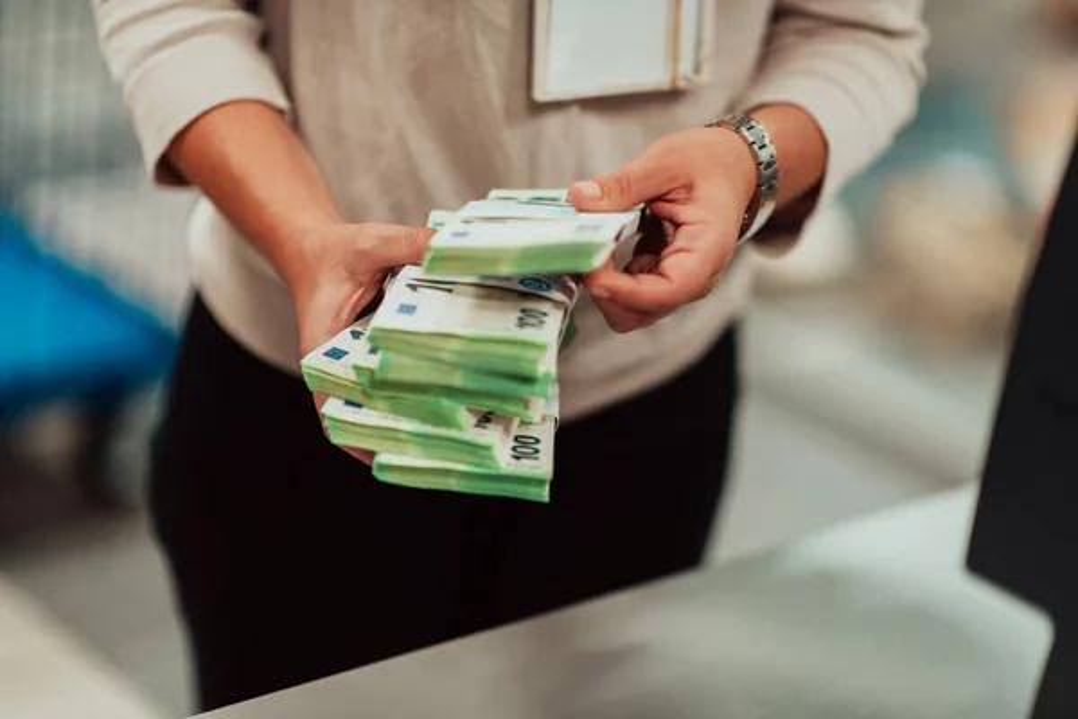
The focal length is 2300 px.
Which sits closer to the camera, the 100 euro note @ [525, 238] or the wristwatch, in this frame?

The 100 euro note is nearer the lens.

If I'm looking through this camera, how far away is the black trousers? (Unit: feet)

Estimated at 5.5 ft.

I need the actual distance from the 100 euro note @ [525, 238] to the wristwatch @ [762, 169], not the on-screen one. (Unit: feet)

Roughly 0.9 ft.

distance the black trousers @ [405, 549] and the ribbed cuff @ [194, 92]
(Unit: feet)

About 1.3 ft, straight-line.

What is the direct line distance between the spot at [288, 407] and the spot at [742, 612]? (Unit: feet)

Straight line: 1.2 ft.

